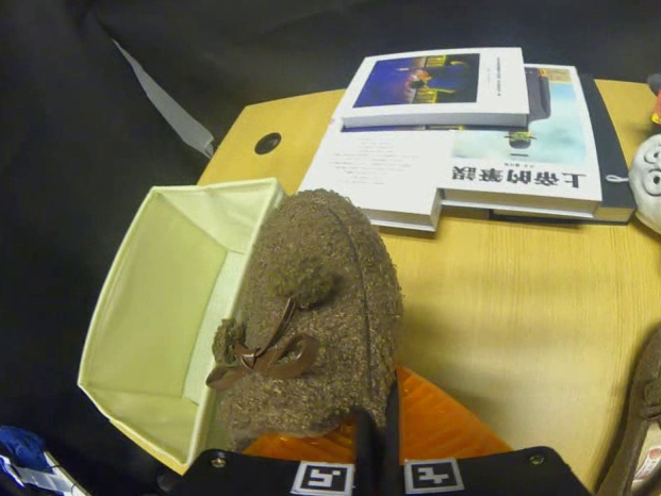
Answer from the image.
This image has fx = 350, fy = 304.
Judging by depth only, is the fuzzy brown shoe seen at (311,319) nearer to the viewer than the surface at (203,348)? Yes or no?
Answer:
yes
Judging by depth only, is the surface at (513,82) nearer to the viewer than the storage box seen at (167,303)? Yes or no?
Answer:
yes
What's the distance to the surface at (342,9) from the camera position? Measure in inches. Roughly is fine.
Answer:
19 inches
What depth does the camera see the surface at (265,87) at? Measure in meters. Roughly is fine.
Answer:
0.74 meters
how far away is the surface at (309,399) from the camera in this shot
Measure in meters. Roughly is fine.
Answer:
0.10 meters
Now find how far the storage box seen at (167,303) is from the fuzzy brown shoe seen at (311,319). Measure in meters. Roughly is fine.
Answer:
0.34 meters
